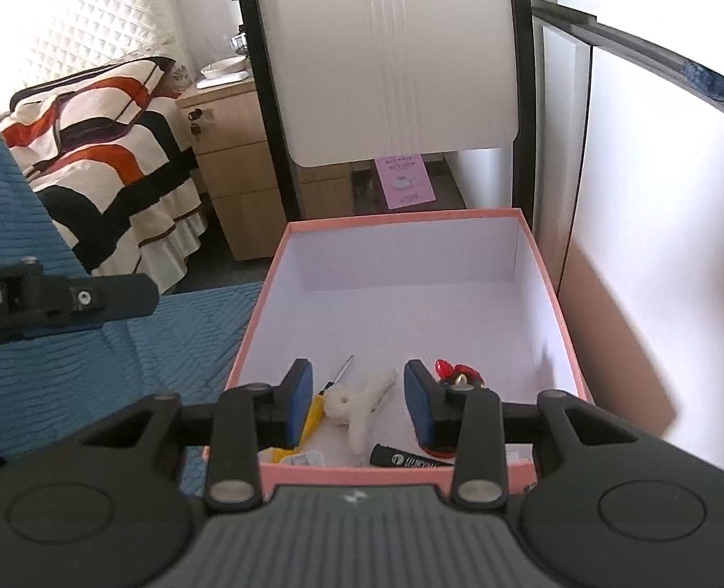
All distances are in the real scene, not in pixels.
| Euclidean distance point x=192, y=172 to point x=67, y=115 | 0.426 metres |
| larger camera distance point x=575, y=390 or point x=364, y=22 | Point x=364, y=22 |
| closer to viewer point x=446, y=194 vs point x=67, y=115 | Point x=67, y=115 |
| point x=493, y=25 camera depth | 0.409 metres |
